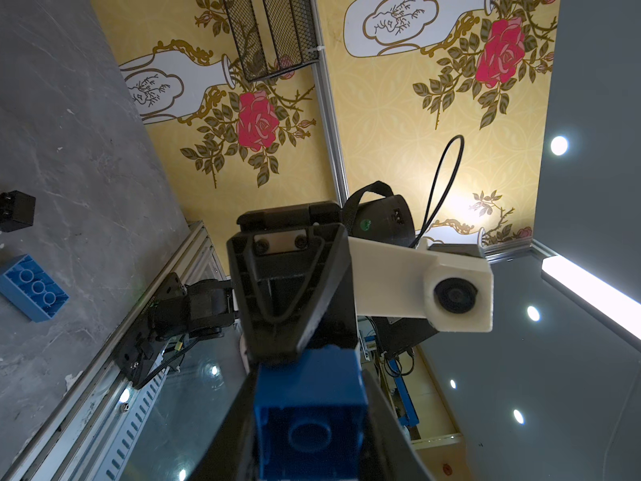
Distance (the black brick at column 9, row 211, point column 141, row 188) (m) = 0.265
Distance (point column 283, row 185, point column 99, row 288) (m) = 0.464
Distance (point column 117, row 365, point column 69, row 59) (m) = 0.446
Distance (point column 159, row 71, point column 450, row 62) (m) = 0.666
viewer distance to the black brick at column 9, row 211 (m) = 0.249
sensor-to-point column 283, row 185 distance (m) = 0.722
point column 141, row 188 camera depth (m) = 0.502
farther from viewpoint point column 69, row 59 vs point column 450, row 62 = point column 450, row 62
